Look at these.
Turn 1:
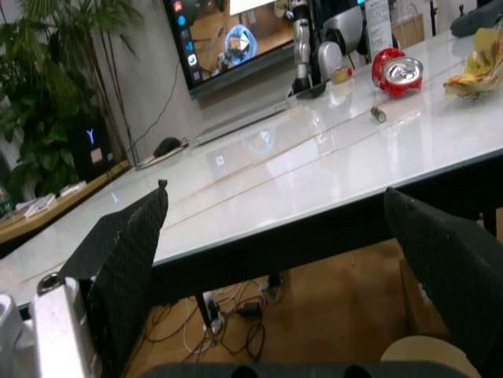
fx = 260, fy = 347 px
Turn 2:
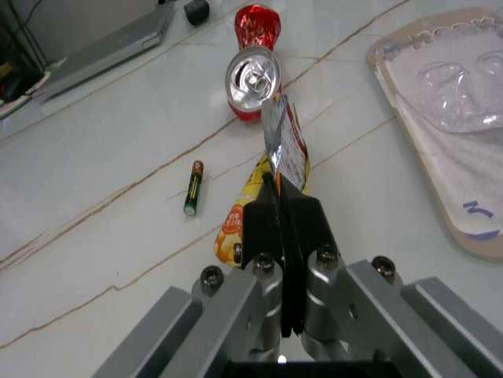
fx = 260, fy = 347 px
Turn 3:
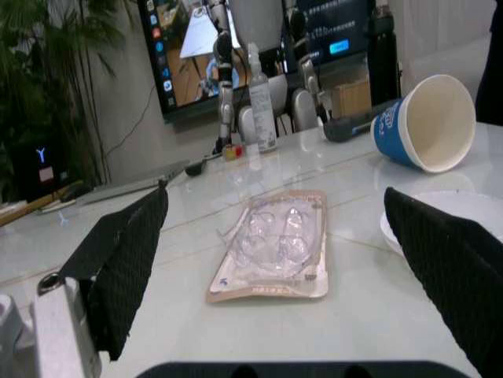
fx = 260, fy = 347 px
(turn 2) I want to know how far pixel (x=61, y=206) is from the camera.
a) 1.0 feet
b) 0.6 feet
a

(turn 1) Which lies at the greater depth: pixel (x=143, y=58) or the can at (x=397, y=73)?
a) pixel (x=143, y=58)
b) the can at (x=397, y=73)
a

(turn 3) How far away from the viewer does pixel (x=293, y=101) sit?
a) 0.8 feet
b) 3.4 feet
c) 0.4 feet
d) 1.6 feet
b

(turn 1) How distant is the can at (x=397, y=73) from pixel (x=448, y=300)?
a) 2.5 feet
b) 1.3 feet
b

